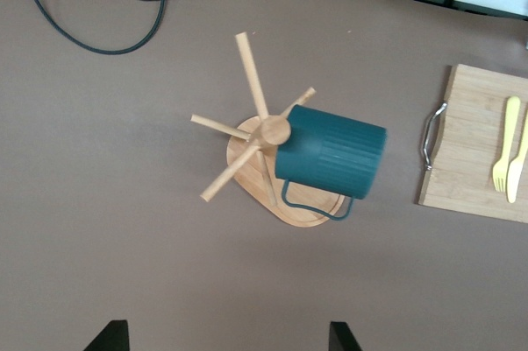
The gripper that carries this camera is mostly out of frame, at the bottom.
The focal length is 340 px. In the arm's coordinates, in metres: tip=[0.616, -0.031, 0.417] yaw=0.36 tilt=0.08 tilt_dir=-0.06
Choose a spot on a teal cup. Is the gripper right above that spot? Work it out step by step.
Teal cup: at (331, 152)
Where the gripper would land: (225, 220)
Offset right in the picture ≈ 0.101 m
Offset up in the picture ≈ 0.099 m
Picture right, in the arm's axes = (cos(yaw), sin(yaw)) = (cos(0.36), sin(0.36)) = (0.936, 0.352)
Picture up, in the arm's axes = (-sin(yaw), cos(yaw)) = (-0.352, 0.936)
Move = offset right × picture right + offset up × picture up = 0.101 × (0.936, 0.352) + 0.099 × (-0.352, 0.936) = (0.060, 0.128) m
New position = tip + move = (0.616, -0.031) + (0.060, 0.128) = (0.676, 0.097) m
Length of the move = √(0.060² + 0.128²) = 0.141 m
Lined up (within 0.02 m)? 0.141 ≥ 0.02, so no
